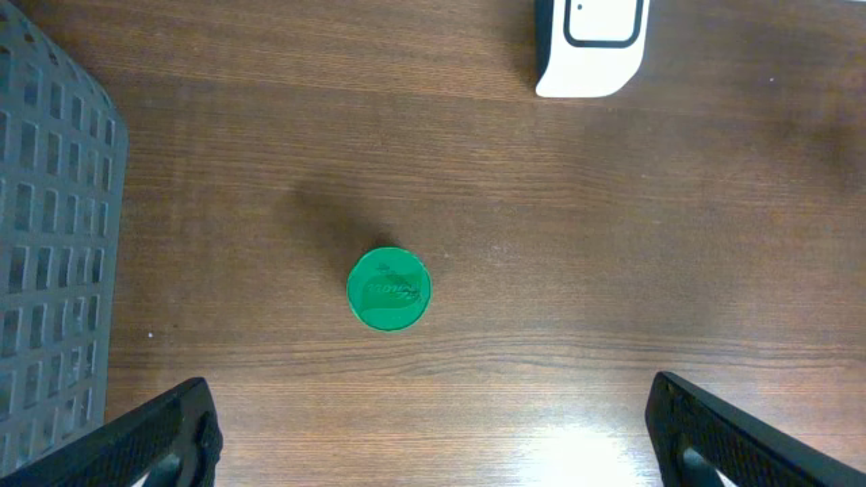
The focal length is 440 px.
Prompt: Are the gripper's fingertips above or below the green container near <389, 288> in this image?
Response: below

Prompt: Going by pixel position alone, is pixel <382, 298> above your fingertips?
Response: yes

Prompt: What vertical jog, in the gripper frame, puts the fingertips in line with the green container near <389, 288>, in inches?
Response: 4.3 in down

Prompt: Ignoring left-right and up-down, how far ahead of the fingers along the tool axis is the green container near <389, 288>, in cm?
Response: 21.9 cm

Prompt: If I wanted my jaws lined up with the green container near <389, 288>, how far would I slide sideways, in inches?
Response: 1.4 in to the left

